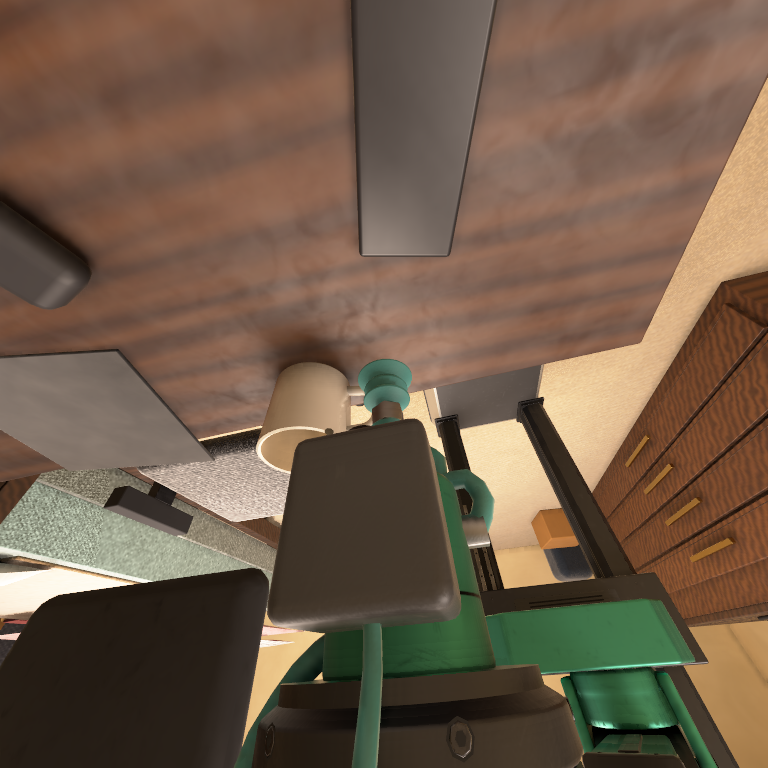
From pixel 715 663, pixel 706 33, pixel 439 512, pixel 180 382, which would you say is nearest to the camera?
pixel 439 512

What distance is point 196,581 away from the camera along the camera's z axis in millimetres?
552

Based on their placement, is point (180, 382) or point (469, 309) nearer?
point (469, 309)

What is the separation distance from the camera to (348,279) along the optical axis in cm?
25.7

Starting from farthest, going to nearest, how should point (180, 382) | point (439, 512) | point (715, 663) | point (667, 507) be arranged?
point (715, 663)
point (667, 507)
point (180, 382)
point (439, 512)

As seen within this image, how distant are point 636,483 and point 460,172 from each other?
2.484 m

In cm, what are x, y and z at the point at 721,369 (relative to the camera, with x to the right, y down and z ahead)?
(137.7, -5.9, 119.9)

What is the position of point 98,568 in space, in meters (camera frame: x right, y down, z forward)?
(-1.332, 0.861, 1.371)

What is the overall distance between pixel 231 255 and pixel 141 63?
0.344 feet

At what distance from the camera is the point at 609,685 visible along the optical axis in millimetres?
515

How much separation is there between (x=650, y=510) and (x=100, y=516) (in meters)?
3.068

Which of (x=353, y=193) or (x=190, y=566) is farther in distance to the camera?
(x=190, y=566)

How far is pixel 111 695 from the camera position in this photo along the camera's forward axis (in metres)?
0.461

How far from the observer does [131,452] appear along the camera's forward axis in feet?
1.378

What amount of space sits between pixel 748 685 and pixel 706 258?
4.078 meters

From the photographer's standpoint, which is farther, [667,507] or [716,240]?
[667,507]

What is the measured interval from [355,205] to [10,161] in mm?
219

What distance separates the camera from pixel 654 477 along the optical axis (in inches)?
68.20

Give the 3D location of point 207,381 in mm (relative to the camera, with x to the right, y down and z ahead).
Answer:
(-201, -3, 334)

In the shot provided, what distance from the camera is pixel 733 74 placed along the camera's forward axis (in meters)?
0.178

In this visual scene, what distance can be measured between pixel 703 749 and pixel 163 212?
3.205ft

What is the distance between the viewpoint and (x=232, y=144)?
0.188 metres

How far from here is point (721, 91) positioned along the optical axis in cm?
18.3
